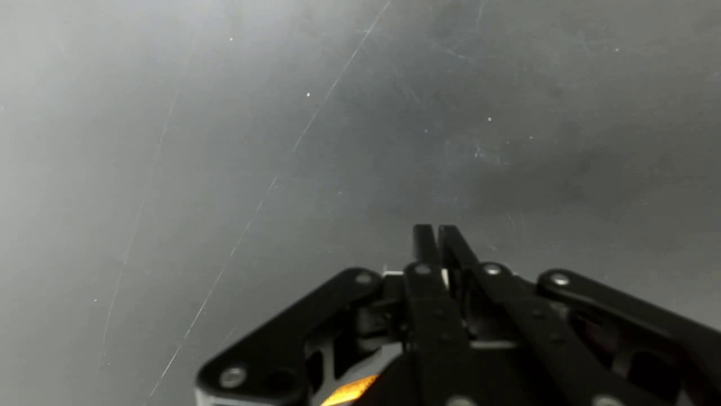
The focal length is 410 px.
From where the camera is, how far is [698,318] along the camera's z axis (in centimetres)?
23.4

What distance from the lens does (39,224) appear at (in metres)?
0.278

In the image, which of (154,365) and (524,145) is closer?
(524,145)

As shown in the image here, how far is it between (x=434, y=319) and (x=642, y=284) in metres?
0.193

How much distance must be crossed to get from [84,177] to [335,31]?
0.181 m

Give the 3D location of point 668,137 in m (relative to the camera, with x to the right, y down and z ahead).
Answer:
(0.142, -0.031, 0.192)

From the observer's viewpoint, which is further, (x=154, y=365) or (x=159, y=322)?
(x=154, y=365)

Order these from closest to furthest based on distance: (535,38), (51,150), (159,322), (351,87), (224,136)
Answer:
(535,38) < (351,87) < (224,136) < (51,150) < (159,322)

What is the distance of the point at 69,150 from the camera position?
0.805ft

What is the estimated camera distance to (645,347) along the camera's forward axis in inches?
3.94

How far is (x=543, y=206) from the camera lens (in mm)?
216

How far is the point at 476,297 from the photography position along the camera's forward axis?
0.125m

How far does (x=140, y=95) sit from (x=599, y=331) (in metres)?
0.232

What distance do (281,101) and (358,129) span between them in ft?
0.137

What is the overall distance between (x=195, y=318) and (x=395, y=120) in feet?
0.680

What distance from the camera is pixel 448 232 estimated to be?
0.521ft

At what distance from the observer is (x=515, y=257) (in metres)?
0.234

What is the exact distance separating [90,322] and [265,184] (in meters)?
0.203

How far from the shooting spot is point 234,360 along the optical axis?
0.089 m

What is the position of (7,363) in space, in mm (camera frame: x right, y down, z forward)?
(-313, 140, 366)

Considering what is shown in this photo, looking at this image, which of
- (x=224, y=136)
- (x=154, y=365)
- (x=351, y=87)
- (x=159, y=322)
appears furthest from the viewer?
(x=154, y=365)

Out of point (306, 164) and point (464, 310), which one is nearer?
point (464, 310)

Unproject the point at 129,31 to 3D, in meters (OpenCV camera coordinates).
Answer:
(-0.115, -0.086, 0.205)
